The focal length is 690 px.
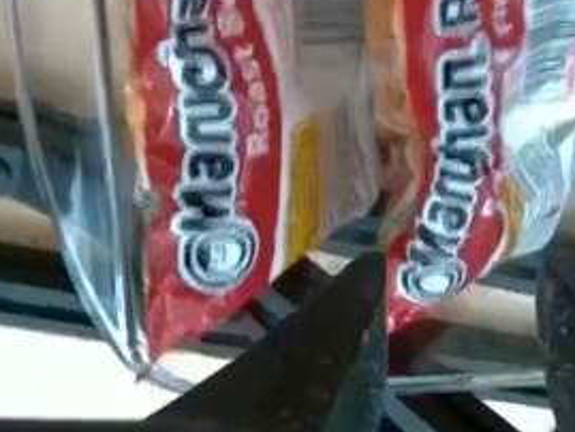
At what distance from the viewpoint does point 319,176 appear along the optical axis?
0.14m

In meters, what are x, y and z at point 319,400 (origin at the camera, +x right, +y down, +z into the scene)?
(0.003, 0.016, 0.064)

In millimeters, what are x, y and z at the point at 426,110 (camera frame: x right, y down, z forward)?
(25, -19, 122)

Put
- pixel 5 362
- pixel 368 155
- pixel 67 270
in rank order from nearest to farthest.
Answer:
1. pixel 368 155
2. pixel 67 270
3. pixel 5 362

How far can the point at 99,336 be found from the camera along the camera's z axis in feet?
0.87

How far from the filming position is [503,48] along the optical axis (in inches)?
4.62

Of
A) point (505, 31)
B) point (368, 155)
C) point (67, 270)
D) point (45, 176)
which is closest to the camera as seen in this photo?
point (505, 31)

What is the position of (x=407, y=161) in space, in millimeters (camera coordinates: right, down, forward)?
(24, -11, 135)

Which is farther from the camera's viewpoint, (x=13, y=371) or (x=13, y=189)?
(x=13, y=371)

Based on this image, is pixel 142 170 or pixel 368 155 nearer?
pixel 142 170

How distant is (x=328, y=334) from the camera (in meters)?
0.08

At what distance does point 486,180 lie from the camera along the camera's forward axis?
130mm

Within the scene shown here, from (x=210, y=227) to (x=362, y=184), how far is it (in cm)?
4.0

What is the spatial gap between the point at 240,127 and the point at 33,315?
0.16 meters

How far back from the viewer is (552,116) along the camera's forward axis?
5.58 inches

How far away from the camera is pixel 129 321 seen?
14.5 centimetres

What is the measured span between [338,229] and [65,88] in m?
0.12

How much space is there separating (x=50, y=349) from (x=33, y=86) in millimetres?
105

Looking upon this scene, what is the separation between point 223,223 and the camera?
0.434 feet

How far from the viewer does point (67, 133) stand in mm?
231
